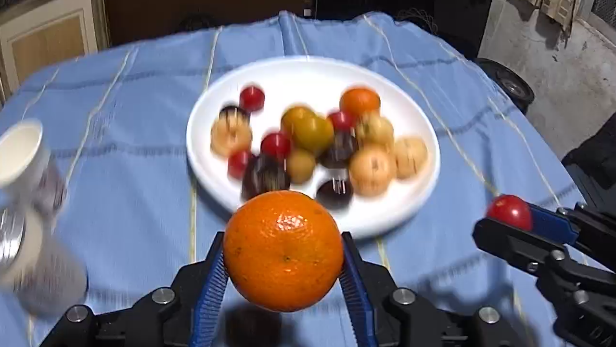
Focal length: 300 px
**Question:** How wide is the dark fruit at (336, 194), for grasping purposes, in cm? Leave out the unit.
**Answer:** 3.0

**Question:** Along the viewing direction, how far away is the dark fruit at (336, 194), in cm? Leave out the unit.
**Answer:** 23.8

**Question:** Between the white plate at (309, 81) and the dark fruit at (336, 194), how far is it, in cm? Leave out the unit.
**Answer:** 18.7

